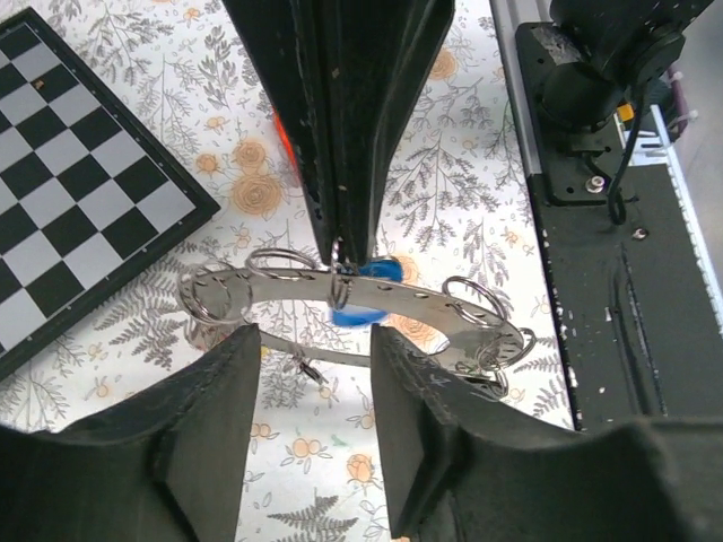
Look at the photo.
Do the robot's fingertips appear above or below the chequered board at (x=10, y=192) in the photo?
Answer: Below
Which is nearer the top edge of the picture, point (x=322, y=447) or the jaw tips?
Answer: The jaw tips
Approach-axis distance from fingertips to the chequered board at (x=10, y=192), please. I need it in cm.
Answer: Roughly 23.4 cm
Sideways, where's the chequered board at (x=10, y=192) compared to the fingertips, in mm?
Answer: Left 258 mm
